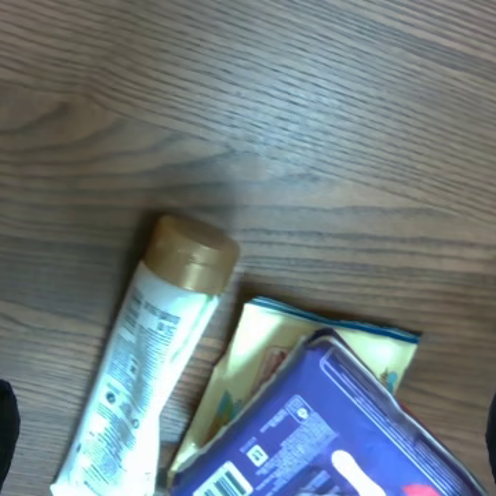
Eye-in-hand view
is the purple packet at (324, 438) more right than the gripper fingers Yes
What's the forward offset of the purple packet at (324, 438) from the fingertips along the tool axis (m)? 0.087 meters
